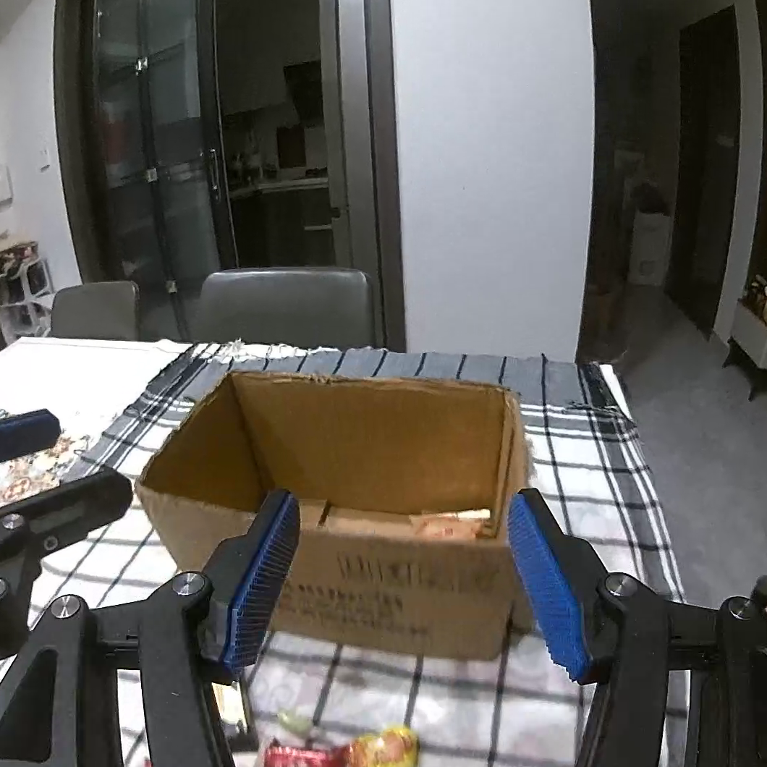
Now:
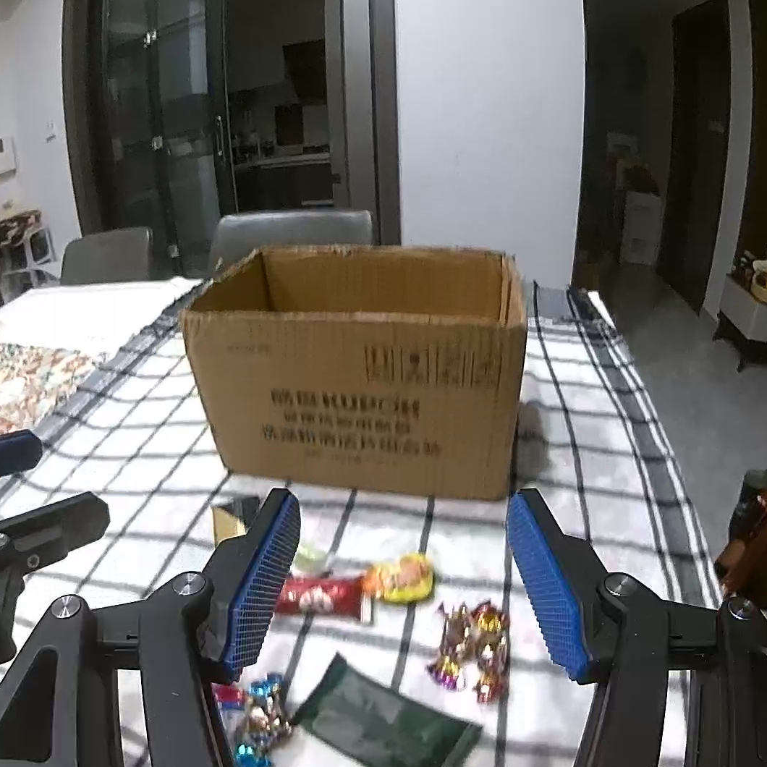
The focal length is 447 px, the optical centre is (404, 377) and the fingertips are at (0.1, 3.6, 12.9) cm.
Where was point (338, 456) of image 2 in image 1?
[319, 622]
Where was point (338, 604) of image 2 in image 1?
out of view
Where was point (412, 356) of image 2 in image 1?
[394, 565]
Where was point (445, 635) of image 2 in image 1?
out of view
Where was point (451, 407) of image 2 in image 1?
[438, 604]
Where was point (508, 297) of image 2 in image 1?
[510, 445]
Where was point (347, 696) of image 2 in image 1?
out of view
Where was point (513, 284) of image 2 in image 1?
[516, 428]
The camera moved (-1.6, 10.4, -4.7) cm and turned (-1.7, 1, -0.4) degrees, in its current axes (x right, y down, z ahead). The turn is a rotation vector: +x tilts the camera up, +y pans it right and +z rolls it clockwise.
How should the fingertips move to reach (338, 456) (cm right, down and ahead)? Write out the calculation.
In image 1: (319, 622)
Lens distortion: too large to triangulate
Estimated depth ≈ 32.4 cm
Right of the camera = (x − centre x) × depth / focal length = (338 − 404) × 32.4 / 447 = -4.8 cm
Down from the camera = (y − centre y) × depth / focal length = (456 − 377) × 32.4 / 447 = 5.7 cm
Offset = (right, down, depth) − fingertips = (-4.8, 5.7, 32.4) − (0.1, 3.6, 12.9) = (-4.9, 2.1, 19.5) cm
If I closed now, would that point be between the fingertips? no
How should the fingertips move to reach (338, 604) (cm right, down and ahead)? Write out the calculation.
In image 1: out of view, so can't triangulate
Estimated depth ≈ 24.5 cm
Right of the camera ≈ -4.0 cm
Down from the camera ≈ 13.8 cm
Offset = (right, down, depth) − fingertips = (-4.0, 13.8, 24.5) − (0.1, 3.6, 12.9) = (-4.1, 10.2, 11.6) cm
If I closed now, would that point be between the fingertips? no
